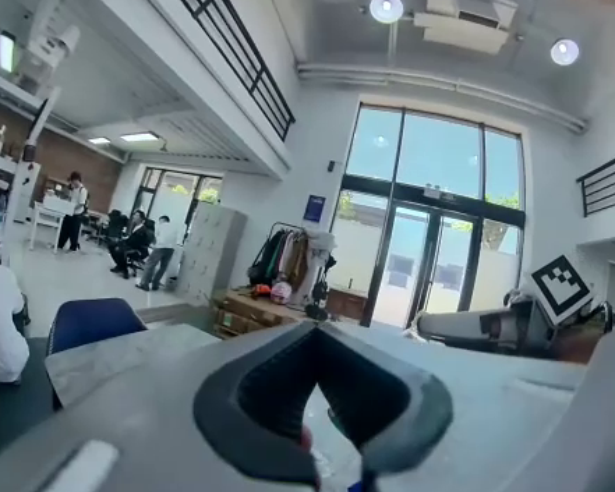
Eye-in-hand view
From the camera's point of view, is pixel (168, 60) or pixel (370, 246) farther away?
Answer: pixel (370, 246)
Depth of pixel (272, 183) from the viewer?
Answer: roughly 3.78 metres
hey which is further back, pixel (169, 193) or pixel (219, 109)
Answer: pixel (169, 193)
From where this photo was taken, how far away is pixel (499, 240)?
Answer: roughly 2.90 metres
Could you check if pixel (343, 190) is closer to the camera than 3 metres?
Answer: no
